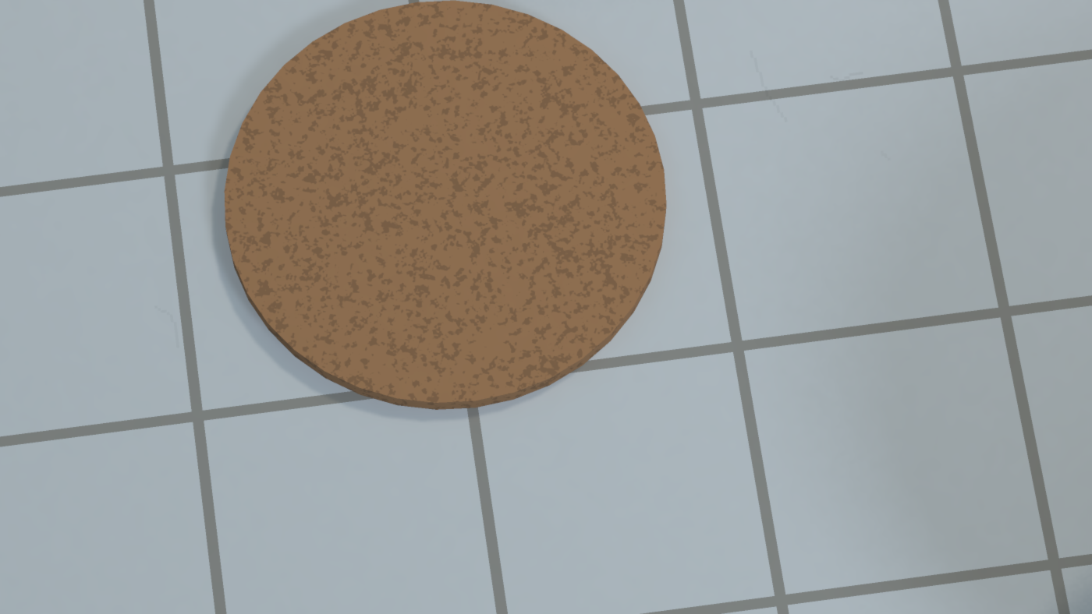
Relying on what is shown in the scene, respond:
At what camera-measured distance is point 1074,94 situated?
96.0 cm

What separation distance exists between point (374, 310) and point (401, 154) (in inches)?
1.46

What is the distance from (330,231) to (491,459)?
6.2 centimetres

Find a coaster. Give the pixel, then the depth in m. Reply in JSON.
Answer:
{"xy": [445, 205], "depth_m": 0.945}

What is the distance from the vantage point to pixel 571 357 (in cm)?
93.1

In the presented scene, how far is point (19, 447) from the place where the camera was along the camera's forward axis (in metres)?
0.93

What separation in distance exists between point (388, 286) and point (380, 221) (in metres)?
0.01

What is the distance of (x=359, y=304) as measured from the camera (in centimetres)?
93.6

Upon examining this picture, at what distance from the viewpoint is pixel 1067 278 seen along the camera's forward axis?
0.94 m

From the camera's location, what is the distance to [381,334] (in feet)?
3.06

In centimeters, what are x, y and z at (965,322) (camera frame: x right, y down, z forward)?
(9.0, 0.3, 93.9)

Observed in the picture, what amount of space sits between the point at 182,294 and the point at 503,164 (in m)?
0.07

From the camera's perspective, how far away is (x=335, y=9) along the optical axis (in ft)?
3.18

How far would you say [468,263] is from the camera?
940 mm

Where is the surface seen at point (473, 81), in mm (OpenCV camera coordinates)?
(-16, -49, 957)
